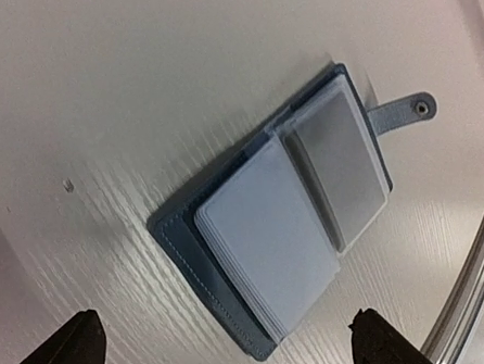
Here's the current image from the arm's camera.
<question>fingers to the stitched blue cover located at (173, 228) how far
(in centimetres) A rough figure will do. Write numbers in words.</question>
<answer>seven centimetres</answer>
